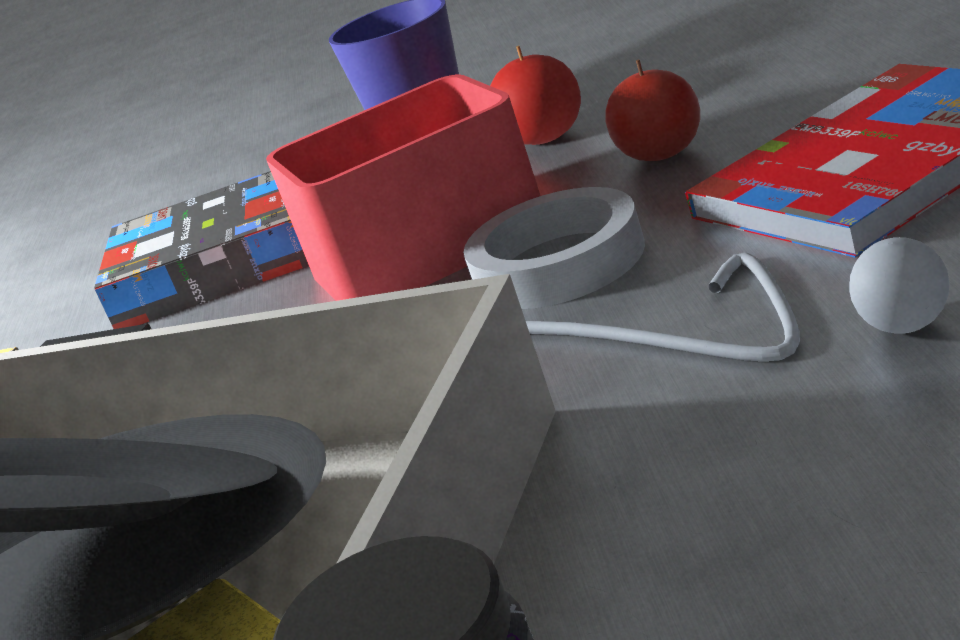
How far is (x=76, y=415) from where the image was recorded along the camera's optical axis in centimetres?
74.2

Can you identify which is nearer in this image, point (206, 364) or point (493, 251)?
point (206, 364)

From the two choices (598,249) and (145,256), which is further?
(145,256)

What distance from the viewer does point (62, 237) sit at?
1155mm

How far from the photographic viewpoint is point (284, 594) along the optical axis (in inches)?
23.45

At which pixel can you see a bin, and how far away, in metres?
(404, 189), 0.817 metres

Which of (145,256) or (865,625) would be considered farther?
(145,256)

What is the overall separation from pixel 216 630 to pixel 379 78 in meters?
0.545

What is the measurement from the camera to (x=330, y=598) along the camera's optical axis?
1.343 feet

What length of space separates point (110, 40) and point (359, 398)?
1.328 m

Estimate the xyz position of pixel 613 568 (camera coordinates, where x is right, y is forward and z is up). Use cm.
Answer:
(5.2, 54.7, -9.7)

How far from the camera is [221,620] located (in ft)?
1.767

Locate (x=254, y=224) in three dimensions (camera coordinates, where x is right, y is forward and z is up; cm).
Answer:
(-14.9, 92.8, 6.3)

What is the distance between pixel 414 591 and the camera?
1.311 ft

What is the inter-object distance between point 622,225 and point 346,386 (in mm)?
188

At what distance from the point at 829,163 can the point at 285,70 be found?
776 millimetres

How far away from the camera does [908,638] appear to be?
46.6cm

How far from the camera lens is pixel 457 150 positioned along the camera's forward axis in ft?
2.698
